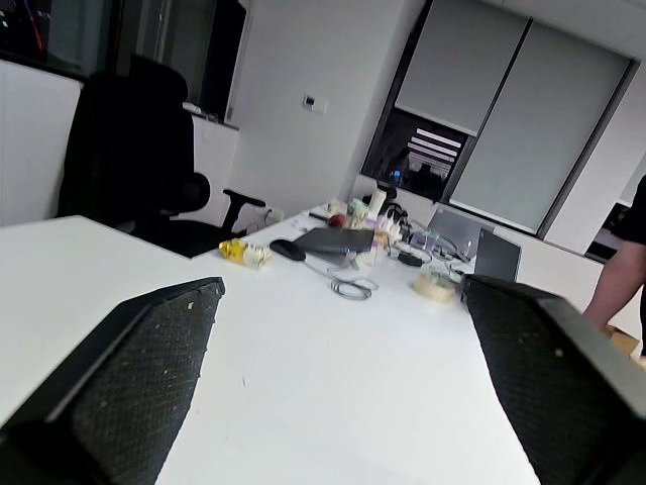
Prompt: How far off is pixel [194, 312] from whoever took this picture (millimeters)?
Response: That's 79 millimeters.

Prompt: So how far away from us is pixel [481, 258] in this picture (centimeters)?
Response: Estimated at 106.7 centimeters.

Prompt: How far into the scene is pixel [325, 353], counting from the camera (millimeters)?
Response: Approximately 464 millimeters.

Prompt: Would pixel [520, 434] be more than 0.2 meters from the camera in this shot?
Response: No.

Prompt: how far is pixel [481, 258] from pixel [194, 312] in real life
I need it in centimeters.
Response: Approximately 113.1 centimeters.

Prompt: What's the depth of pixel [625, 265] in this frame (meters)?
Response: I'd estimate 0.916 meters.

